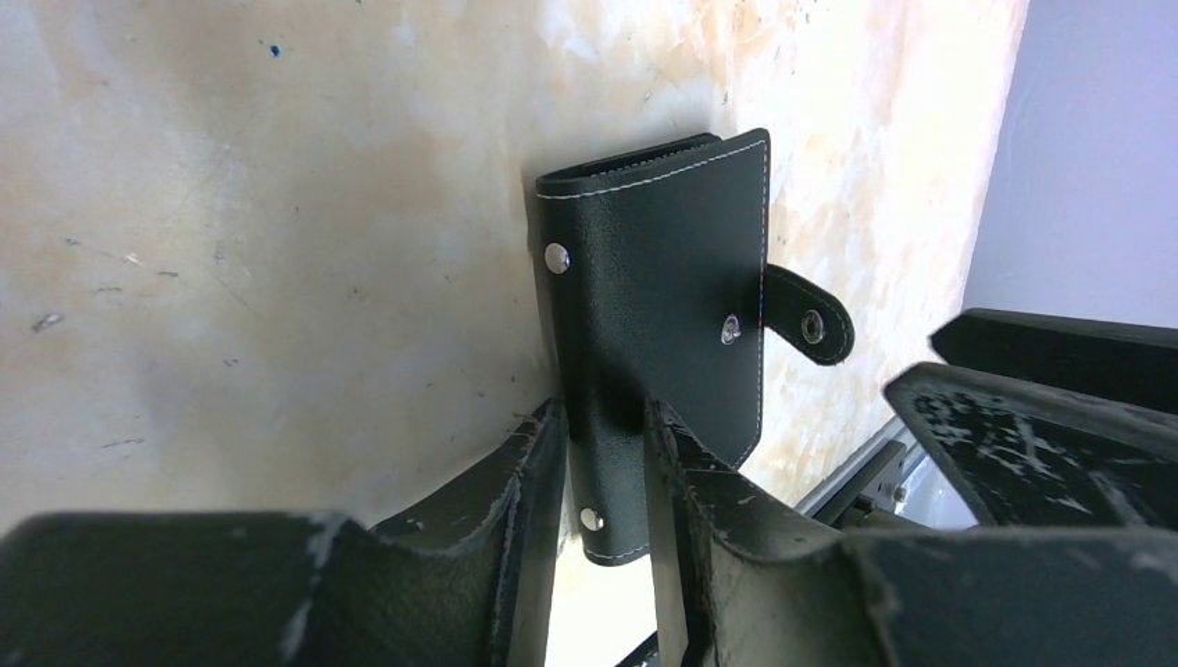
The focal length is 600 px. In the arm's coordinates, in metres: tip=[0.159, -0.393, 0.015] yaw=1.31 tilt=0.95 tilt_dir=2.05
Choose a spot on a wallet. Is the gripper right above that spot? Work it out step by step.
Wallet: pixel (668, 292)
Going straight down, the gripper lands at: (598, 411)
Offset right in the picture: about 0.019 m
Offset up in the picture: about 0.028 m
Picture right, in the arm's axes = (cos(yaw), sin(yaw)) = (cos(1.31), sin(1.31)) = (0.258, 0.966)
Picture up, in the arm's axes = (-sin(yaw), cos(yaw)) = (-0.966, 0.258)
Move = offset right * picture right + offset up * picture up = 0.019 * (0.258, 0.966) + 0.028 * (-0.966, 0.258) = (-0.022, 0.026) m
New position = tip + move = (0.159, -0.393) + (-0.022, 0.026) = (0.137, -0.367) m
Distance to move = sqrt((-0.022)^2 + 0.026^2) = 0.034 m
Lined up (within 0.02 m)? 0.034 >= 0.02, so no
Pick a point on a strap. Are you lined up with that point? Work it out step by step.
Strap: pixel (807, 316)
Going straight down, the gripper lands at: (598, 411)
Offset right in the picture: about 0.051 m
Offset up in the picture: about 0.020 m
Picture right, in the arm's axes = (cos(yaw), sin(yaw)) = (cos(1.31), sin(1.31)) = (0.258, 0.966)
Picture up, in the arm's axes = (-sin(yaw), cos(yaw)) = (-0.966, 0.258)
Move = offset right * picture right + offset up * picture up = 0.051 * (0.258, 0.966) + 0.020 * (-0.966, 0.258) = (-0.006, 0.054) m
New position = tip + move = (0.159, -0.393) + (-0.006, 0.054) = (0.153, -0.339) m
Distance to move = sqrt((-0.006)^2 + 0.054^2) = 0.054 m
Lined up (within 0.02 m)? 0.054 >= 0.02, so no
